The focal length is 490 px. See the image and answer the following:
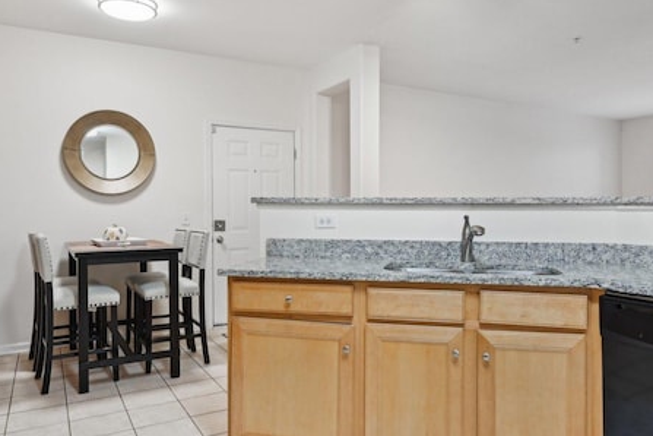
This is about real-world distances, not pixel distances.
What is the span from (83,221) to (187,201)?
2.78 ft

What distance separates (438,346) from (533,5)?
2.72 metres

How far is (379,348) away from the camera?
6.42 feet

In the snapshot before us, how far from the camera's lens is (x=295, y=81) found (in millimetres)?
4990

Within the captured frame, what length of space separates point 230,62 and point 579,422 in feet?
13.3

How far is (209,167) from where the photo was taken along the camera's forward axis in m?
4.56

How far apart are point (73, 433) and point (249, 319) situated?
1.21m

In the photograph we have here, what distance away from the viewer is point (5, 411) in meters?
2.78

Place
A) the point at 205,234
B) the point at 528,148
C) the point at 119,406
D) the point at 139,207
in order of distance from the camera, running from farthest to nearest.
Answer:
the point at 528,148
the point at 139,207
the point at 205,234
the point at 119,406

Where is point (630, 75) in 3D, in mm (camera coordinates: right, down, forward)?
(3256, -1525, 5167)

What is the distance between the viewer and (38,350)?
3433mm

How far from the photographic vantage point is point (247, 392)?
209 centimetres

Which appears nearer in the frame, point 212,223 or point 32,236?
point 32,236

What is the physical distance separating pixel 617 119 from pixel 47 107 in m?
7.57

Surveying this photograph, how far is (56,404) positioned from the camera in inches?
114

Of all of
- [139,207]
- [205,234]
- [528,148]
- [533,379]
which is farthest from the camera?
[528,148]

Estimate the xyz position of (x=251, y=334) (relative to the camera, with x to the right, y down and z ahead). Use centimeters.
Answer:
(-31, 48, 208)

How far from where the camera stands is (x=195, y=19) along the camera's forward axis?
3719 mm

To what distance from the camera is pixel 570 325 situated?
1.77 m

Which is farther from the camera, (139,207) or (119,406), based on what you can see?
(139,207)

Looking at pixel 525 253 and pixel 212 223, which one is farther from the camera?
pixel 212 223

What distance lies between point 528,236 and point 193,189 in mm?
3106

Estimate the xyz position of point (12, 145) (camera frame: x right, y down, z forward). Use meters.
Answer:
(-2.41, -0.56, 3.87)
